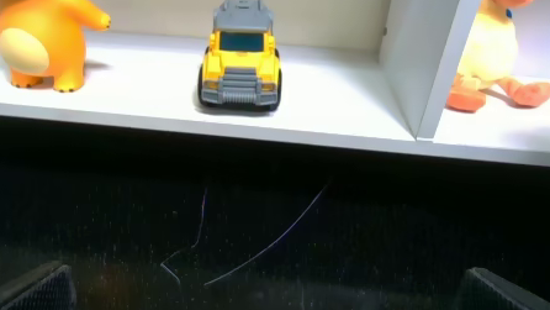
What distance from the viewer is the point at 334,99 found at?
1.144 feet

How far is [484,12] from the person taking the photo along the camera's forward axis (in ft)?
1.127

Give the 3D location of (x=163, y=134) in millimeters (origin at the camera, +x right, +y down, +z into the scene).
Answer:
(-129, -24, 453)

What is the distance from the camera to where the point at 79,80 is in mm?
325

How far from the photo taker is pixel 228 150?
1.436ft

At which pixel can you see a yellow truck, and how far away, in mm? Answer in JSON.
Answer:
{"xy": [239, 56], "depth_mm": 291}

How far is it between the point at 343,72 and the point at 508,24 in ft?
0.462

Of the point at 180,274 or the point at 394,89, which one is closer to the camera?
the point at 180,274

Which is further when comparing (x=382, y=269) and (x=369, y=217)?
(x=369, y=217)

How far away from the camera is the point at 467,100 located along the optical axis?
34.5 cm

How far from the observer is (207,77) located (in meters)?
0.290

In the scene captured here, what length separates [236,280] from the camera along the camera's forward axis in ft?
0.949

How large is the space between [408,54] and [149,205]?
25.6 centimetres

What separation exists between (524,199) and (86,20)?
430mm

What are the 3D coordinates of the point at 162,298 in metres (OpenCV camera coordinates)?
(-0.079, 0.100, 0.270)

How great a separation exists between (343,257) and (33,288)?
10.53 inches

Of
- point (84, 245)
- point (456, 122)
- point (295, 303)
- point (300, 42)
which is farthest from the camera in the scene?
point (300, 42)

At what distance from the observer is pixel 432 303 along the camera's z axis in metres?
0.290
